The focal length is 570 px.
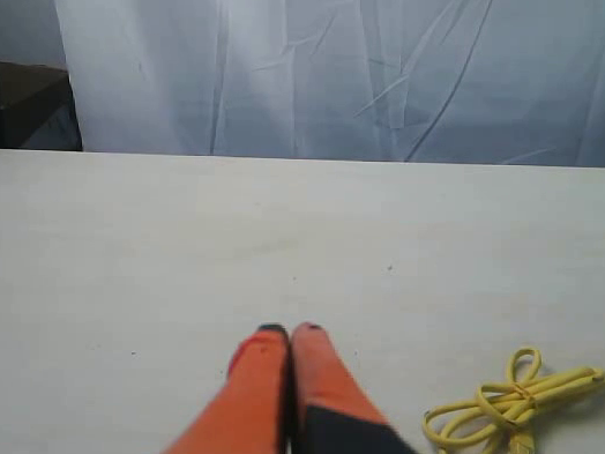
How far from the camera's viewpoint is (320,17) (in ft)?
2.498

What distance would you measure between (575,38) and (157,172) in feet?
1.882

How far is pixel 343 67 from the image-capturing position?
31.26 inches

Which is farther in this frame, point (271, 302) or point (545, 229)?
point (545, 229)

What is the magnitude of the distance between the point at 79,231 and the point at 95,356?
0.181m

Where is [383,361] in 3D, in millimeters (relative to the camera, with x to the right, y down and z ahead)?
(56, 93, 398)

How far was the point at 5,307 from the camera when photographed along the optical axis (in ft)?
1.432

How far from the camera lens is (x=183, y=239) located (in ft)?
1.738

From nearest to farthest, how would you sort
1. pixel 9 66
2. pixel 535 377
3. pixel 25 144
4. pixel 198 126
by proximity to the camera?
pixel 535 377
pixel 198 126
pixel 25 144
pixel 9 66

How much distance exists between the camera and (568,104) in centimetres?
81.1

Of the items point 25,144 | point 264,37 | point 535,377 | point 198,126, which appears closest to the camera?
point 535,377

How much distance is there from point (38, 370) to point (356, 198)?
352mm

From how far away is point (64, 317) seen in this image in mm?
429

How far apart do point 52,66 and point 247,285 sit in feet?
2.309

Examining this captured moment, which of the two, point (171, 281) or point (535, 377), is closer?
point (535, 377)

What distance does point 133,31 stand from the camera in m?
0.768

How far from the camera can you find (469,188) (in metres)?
0.637

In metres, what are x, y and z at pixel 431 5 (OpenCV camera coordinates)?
(0.169, -0.292, 0.753)

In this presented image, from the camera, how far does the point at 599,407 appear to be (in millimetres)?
369

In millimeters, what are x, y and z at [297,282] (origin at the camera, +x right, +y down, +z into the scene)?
(-4, 46, 475)

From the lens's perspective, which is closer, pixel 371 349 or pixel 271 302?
pixel 371 349

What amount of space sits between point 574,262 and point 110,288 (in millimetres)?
399

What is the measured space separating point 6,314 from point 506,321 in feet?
1.241
